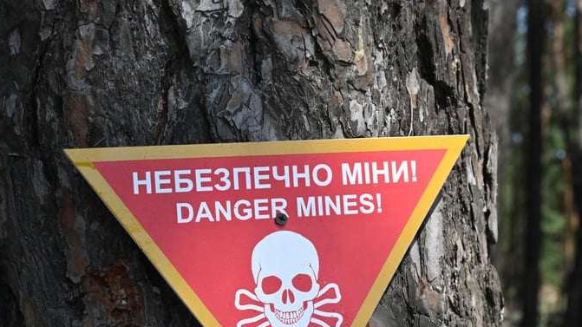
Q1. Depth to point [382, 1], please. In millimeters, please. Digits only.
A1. 894

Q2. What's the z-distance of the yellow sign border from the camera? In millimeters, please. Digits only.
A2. 868

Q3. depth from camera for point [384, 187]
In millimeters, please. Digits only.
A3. 898

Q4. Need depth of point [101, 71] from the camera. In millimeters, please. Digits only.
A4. 841

